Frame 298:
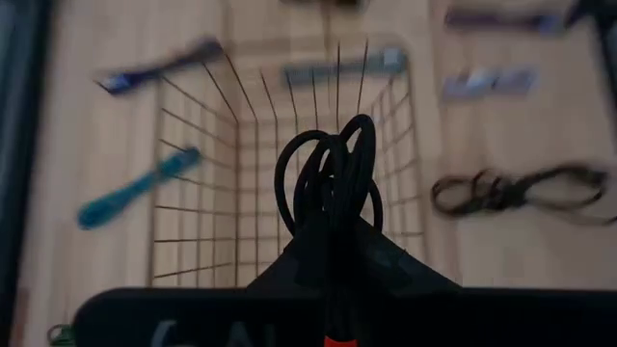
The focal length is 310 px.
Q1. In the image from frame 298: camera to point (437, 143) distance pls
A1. 376 mm.

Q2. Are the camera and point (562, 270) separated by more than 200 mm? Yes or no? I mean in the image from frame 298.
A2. Yes.

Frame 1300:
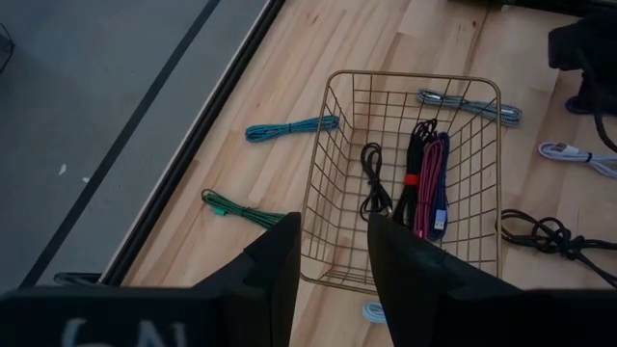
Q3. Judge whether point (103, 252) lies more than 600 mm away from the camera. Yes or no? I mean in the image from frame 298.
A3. No.

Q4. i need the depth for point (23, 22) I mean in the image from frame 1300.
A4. 2112 mm.

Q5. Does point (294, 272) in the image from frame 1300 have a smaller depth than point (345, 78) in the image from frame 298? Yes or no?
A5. Yes.

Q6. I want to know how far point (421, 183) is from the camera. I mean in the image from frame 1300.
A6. 466 mm.

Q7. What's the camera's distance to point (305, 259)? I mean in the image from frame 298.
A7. 71 mm.

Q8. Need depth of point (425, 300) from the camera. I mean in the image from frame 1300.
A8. 66 mm.

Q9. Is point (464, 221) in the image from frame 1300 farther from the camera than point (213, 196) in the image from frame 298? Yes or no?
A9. Yes.

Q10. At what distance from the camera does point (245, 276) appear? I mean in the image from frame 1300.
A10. 63 mm.

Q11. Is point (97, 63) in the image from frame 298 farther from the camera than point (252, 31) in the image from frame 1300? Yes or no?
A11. No.

